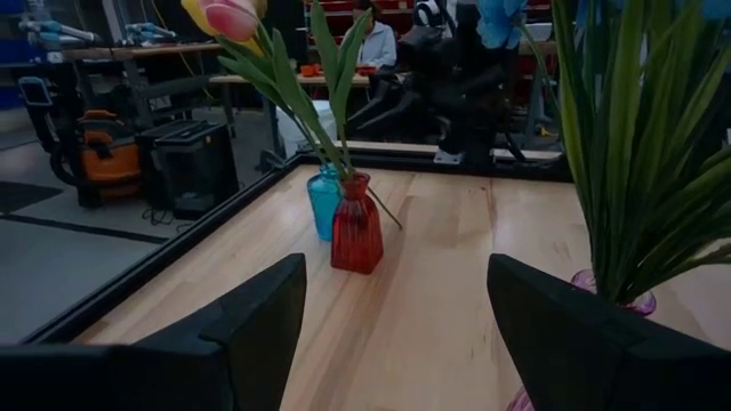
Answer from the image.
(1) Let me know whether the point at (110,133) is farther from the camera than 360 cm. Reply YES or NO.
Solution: NO
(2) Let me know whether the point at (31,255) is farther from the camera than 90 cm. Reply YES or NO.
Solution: YES
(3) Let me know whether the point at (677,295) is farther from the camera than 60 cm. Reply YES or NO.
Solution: NO
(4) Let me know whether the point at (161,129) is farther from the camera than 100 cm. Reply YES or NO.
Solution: YES
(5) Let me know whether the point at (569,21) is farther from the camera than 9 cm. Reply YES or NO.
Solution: YES
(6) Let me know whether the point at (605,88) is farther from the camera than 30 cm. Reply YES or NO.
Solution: NO
